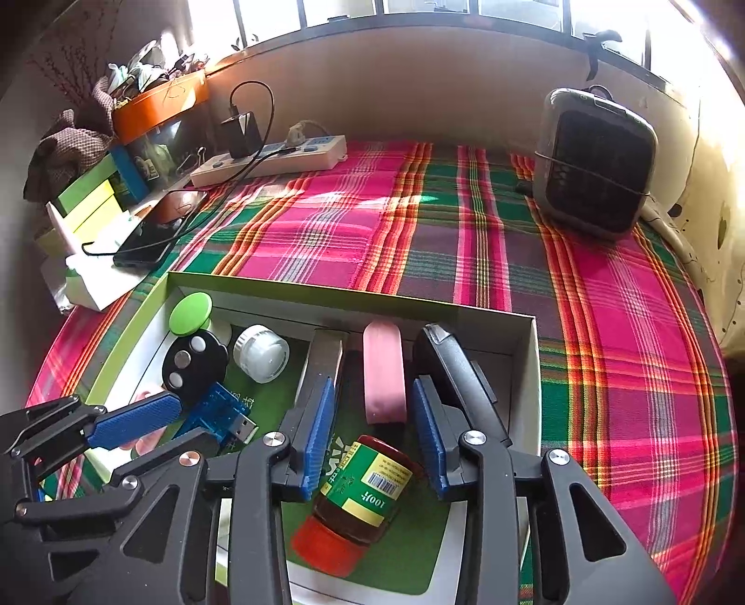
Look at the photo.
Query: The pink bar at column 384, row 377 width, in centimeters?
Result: 1.8 cm
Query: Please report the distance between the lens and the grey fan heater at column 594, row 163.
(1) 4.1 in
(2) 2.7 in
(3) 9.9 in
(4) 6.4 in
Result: 4
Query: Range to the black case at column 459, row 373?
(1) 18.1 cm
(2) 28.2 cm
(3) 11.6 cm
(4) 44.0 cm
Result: 3
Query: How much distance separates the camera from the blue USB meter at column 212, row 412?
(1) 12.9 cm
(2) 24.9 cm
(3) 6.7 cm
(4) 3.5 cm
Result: 1
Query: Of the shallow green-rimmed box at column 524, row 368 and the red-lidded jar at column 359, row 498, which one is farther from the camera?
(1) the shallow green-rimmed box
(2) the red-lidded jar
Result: 1
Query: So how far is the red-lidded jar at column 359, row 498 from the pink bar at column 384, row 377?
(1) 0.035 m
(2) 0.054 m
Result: 2
